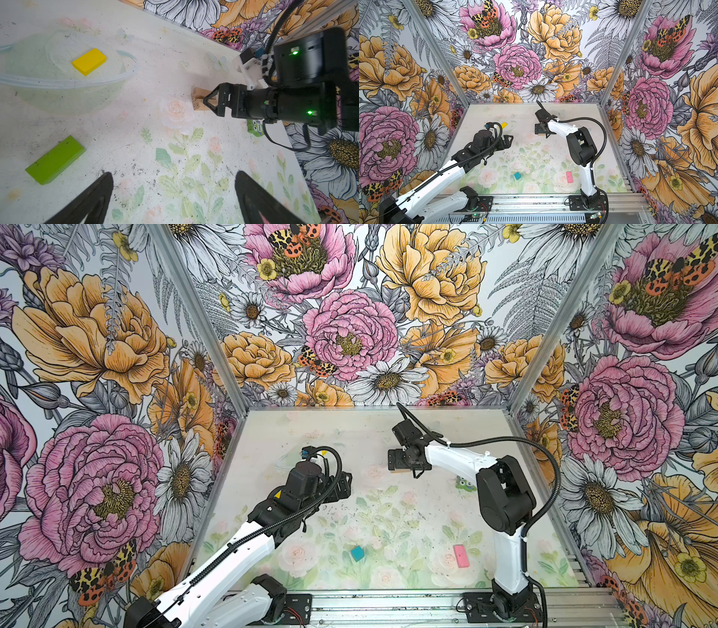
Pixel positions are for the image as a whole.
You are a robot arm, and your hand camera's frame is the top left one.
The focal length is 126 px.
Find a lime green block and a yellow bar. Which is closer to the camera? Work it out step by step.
Lime green block: at (55, 160), depth ≈ 18.3 cm
Yellow bar: at (89, 61), depth ≈ 27.1 cm
Depths: 18.3 < 27.1
Closer: lime green block
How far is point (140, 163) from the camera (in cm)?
25.9
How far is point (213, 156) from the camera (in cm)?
34.7
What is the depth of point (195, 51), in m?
0.478
